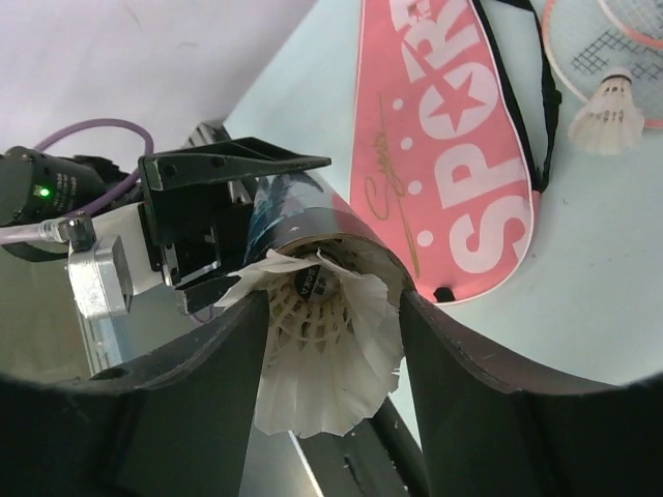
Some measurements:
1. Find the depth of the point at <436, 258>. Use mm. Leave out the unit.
490
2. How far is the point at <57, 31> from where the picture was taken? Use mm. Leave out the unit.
613
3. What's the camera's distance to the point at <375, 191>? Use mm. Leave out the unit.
561
